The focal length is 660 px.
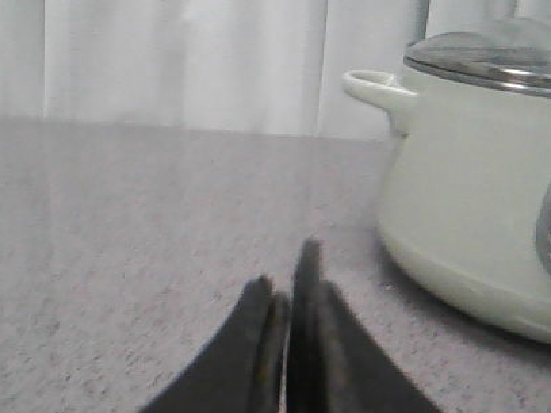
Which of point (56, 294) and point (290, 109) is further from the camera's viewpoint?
point (290, 109)

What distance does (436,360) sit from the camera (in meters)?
0.326

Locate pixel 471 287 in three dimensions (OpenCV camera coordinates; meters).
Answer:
(0.100, 0.041, 0.336)

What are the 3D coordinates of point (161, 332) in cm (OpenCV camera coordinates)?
(-5.7, 6.3, 33.8)

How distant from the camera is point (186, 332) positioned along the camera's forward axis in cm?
34.0

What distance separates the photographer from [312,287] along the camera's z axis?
0.119m

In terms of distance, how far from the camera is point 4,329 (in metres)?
0.333

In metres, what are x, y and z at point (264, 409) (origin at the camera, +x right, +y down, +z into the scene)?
(-0.001, 0.028, 0.092)

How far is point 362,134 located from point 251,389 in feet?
2.379

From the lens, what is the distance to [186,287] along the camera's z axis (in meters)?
0.388

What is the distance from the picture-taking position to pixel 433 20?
0.736 m

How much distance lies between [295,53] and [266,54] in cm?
3.4

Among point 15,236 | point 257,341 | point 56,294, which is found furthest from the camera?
point 15,236

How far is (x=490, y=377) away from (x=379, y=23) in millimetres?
518

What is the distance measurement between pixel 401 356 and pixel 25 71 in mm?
591

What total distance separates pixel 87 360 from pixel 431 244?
181 mm

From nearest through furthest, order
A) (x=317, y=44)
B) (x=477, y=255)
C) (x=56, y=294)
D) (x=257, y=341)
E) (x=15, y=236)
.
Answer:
(x=257, y=341) → (x=477, y=255) → (x=56, y=294) → (x=15, y=236) → (x=317, y=44)

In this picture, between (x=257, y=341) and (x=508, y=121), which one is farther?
(x=508, y=121)

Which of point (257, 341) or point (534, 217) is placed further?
point (534, 217)

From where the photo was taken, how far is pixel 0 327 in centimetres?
33.6

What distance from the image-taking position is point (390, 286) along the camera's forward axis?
0.406m

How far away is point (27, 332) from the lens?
1.087 ft

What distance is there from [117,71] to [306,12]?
225 millimetres
